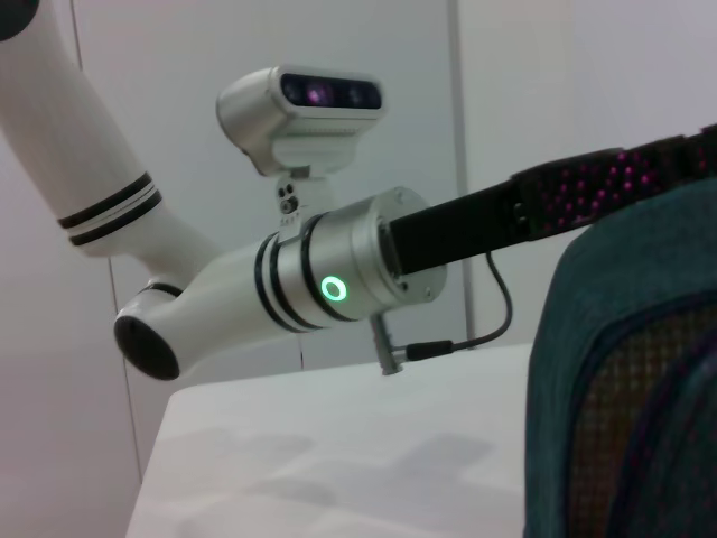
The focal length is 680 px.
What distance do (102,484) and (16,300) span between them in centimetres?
34.1

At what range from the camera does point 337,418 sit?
524 millimetres

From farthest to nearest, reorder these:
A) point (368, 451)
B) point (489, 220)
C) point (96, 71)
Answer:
point (96, 71)
point (368, 451)
point (489, 220)

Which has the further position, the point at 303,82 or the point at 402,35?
the point at 402,35

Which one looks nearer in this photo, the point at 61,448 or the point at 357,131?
the point at 357,131

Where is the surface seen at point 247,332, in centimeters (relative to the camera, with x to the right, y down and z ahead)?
(-6.0, 3.1, 34.4)

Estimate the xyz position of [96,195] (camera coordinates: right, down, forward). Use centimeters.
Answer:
(-13.8, -3.9, 35.0)

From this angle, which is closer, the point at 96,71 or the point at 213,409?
the point at 213,409

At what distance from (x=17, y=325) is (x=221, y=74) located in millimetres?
507

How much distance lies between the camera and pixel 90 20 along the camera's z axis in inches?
41.27

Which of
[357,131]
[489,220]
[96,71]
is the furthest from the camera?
[96,71]

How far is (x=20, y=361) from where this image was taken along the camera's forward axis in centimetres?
107.9

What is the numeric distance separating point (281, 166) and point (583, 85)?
595 millimetres

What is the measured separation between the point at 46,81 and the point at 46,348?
874 millimetres

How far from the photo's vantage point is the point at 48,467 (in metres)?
1.122

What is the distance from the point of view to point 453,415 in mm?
515

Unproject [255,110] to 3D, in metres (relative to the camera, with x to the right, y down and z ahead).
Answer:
(-0.050, -0.073, 0.311)

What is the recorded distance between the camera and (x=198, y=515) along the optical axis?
399 millimetres

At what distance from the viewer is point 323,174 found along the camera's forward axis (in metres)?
0.341

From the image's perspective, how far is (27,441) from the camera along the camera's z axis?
1.101 meters

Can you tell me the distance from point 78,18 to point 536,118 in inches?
27.66

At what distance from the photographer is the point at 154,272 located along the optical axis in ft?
1.282
